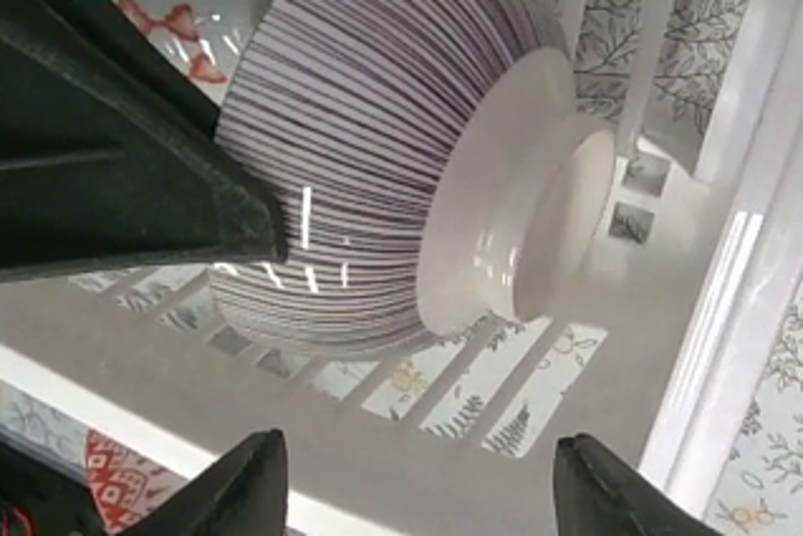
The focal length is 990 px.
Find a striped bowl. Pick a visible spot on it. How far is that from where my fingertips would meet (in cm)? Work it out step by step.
Where the fingertips would meet: pixel (415, 402), depth: about 14.9 cm
Striped bowl: pixel (438, 170), depth: about 19.3 cm
Forward = object depth - fingertip depth = 19.3 - 14.9 = 4.4 cm
Right of the fingertips: about 0.4 cm
Down from the fingertips: about -4.0 cm
Distance = sqrt(forward^2 + right^2 + down^2) = sqrt(4.4^2 + 0.4^2 + (-4.0)^2) = 6.0 cm
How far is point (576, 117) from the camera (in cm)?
21.2
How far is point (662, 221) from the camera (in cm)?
35.0
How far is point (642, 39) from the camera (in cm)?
32.9
